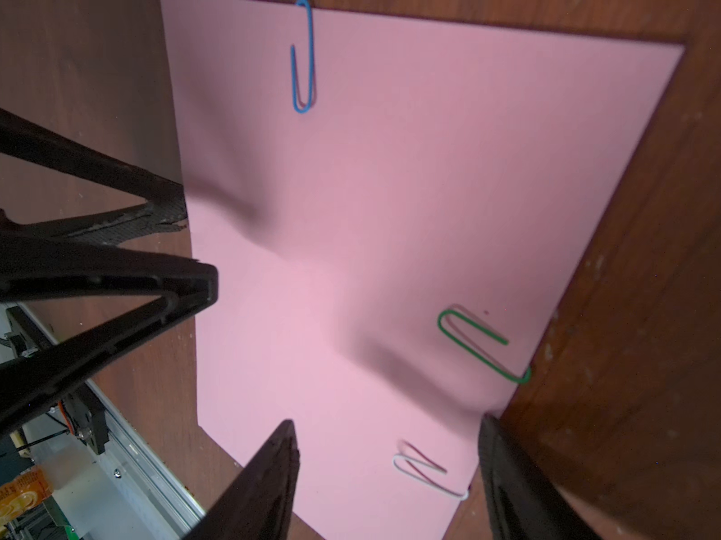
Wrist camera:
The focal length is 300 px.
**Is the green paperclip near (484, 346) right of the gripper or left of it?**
right

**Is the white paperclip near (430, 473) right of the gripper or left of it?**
right

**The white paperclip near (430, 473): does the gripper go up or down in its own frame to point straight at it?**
down

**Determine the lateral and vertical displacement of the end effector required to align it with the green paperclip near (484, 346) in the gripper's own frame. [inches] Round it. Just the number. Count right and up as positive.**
(1, 1)

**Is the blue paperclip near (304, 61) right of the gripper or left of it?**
left

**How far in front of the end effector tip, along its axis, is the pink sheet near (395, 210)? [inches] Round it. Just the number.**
1

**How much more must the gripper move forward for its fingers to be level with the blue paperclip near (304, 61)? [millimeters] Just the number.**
45

